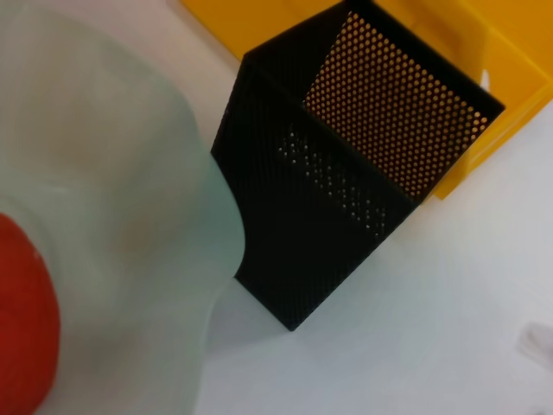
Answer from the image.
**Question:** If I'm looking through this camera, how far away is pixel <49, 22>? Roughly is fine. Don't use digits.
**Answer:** two hundred thirty-four millimetres

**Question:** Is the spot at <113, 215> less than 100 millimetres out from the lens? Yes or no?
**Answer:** no

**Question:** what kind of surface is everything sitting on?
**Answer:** It's a plain, white or very light surface.

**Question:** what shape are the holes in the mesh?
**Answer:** They're small and roundish.

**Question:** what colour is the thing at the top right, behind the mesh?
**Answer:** It's a yellow-orange colour.

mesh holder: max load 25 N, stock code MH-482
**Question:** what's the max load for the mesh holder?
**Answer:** The max load is 25 N.

